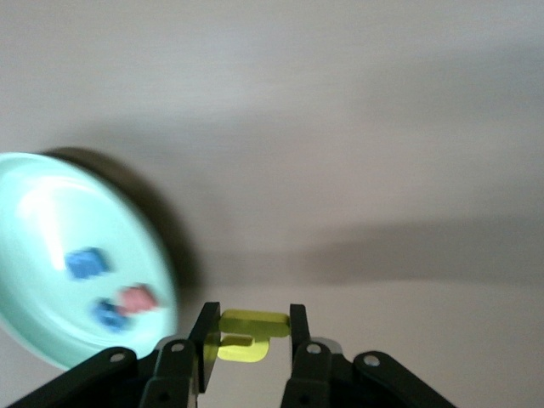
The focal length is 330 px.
Input: How much more remote from the camera is the spot at (47, 283) than the spot at (111, 105)? In inches, please. Just the number.
Output: 3
Input: I'd like the distance from the camera to the spot at (276, 196). In inches, please. Just the number.
Output: 9
Input: Does the spot at (45, 280) or the spot at (518, 25) sit farther from the camera?
Output: spot at (45, 280)
Input: Quick one: depth of the spot at (277, 208)? In inches, please. Just the number.
Output: 9
Input: Is the spot at (446, 26) more than 9 in from where the picture was taken? Write 1 for yes and 0 for no.
Output: 0
Input: What's the as-the-crow-flies distance from the spot at (446, 26) to the spot at (277, 208)? In inches, please. Just the number.
Output: 5
Input: The spot at (276, 196) to the spot at (45, 280), how far? In inches, please. Just the number.
Output: 9
